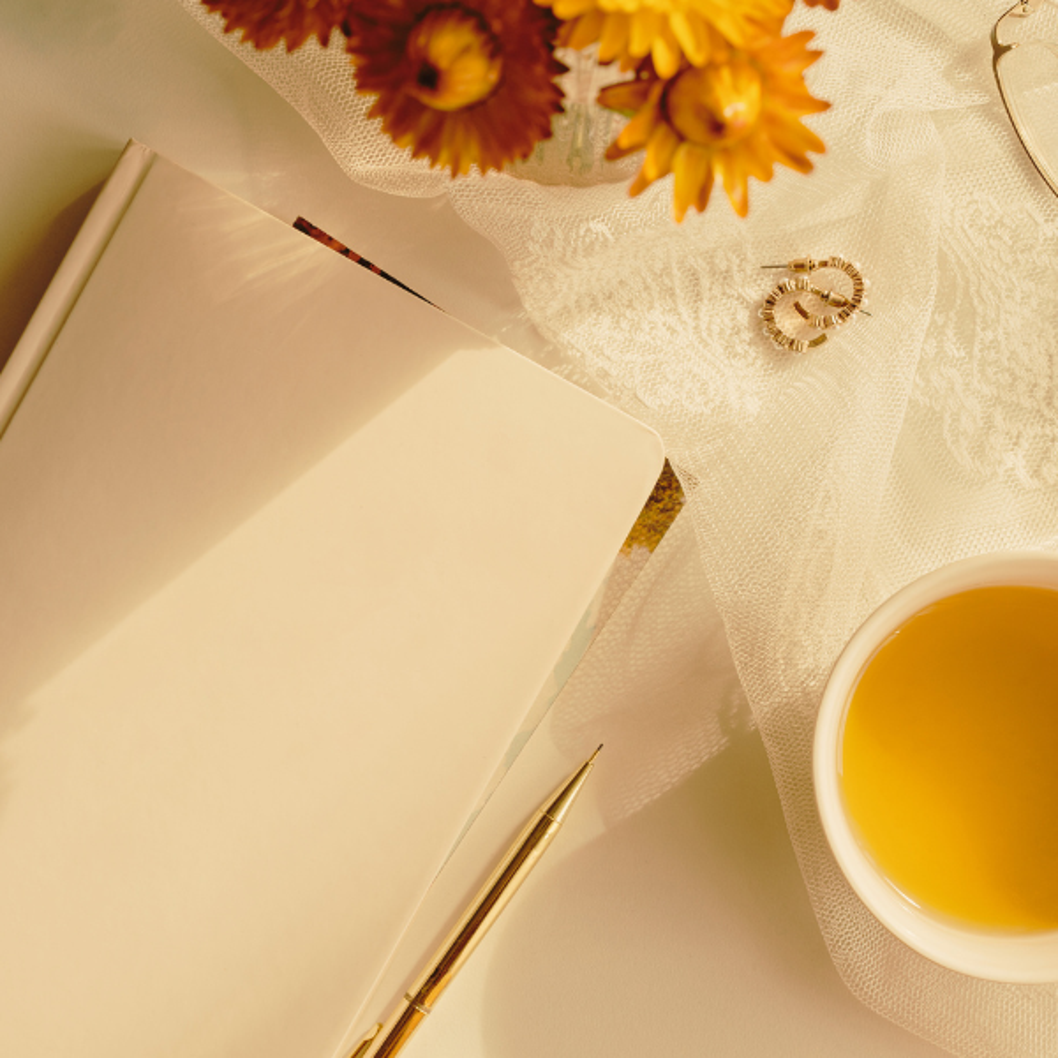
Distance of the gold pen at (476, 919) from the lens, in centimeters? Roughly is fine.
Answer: 35 centimeters.
